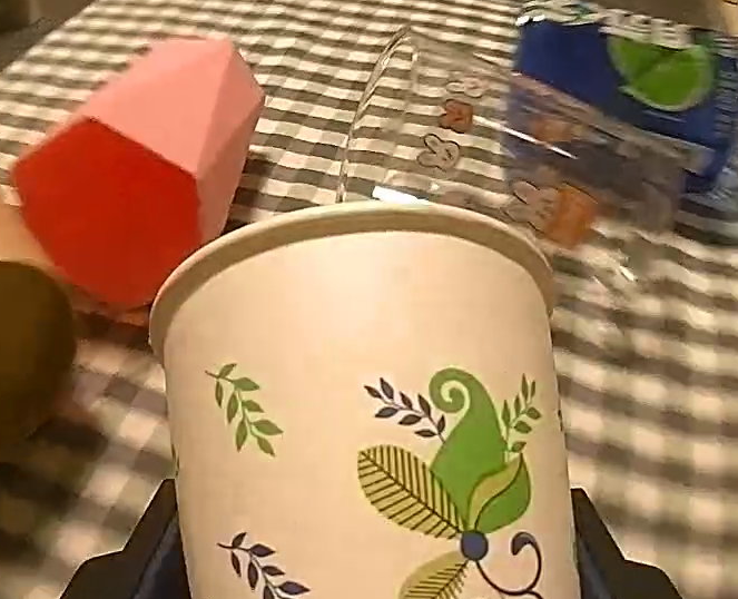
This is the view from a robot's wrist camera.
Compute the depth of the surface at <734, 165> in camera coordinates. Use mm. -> around 236mm
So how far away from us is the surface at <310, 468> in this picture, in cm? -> around 7.8cm
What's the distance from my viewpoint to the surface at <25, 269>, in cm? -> around 14.5cm
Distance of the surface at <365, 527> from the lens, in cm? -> around 7.4cm
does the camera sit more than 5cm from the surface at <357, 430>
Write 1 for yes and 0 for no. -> 1
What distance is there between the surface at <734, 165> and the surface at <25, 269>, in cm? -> around 24.3cm
